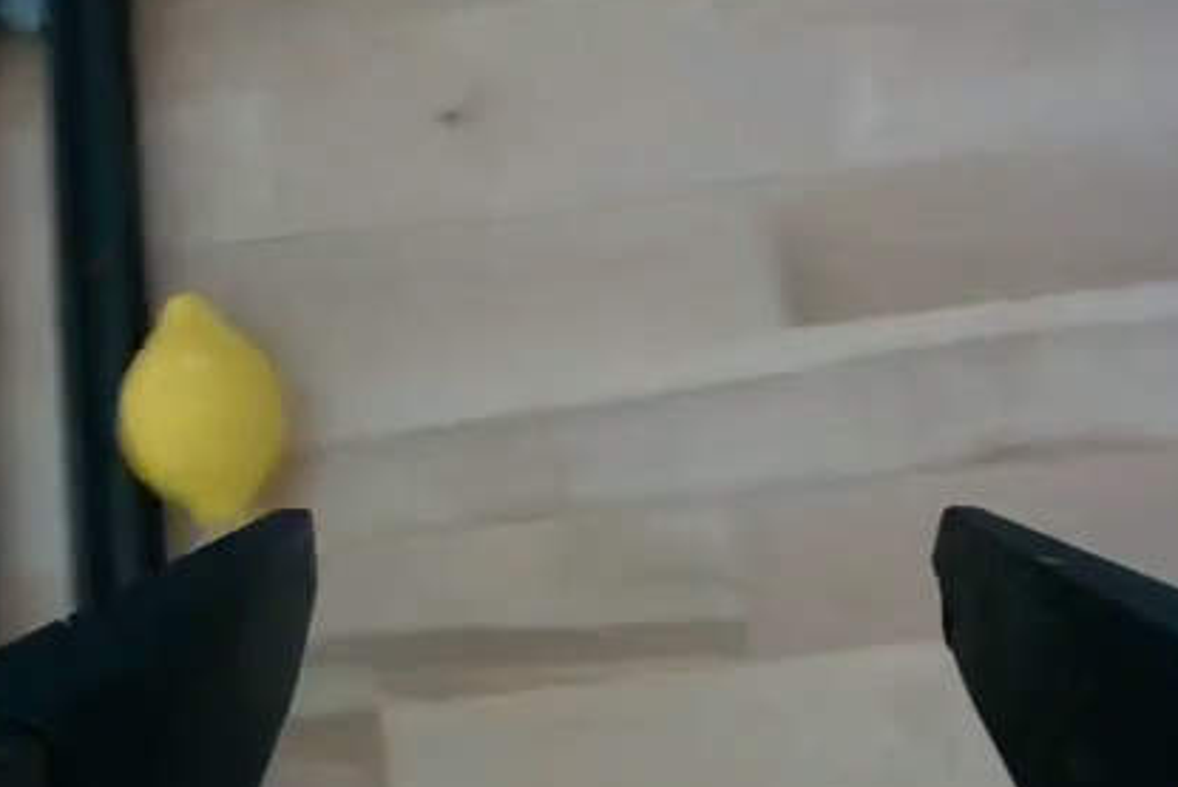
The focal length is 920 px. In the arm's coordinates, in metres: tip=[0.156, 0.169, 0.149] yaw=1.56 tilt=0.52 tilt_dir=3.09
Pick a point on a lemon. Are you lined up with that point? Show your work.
Lemon: at (202, 413)
Spot straight below the gripper: (542, 552)
Gap right in the picture: about -0.088 m
Gap up in the picture: about 0.035 m
Picture right, in the arm's axes = (cos(yaw), sin(yaw)) = (cos(1.56), sin(1.56)) = (0.011, 1.000)
Picture up, in the arm's axes = (-sin(yaw), cos(yaw)) = (-1.000, 0.011)
Move = gap right * picture right + gap up * picture up = -0.088 * (0.011, 1.000) + 0.035 * (-1.000, 0.011) = (-0.036, -0.088) m
Target = tip + move = (0.156, 0.169) + (-0.036, -0.088) = (0.120, 0.081) m
Length of the move = sqrt((-0.036)^2 + (-0.088)^2) = 0.095 m
Lined up (within 0.02 m)? 0.095 >= 0.02, so no
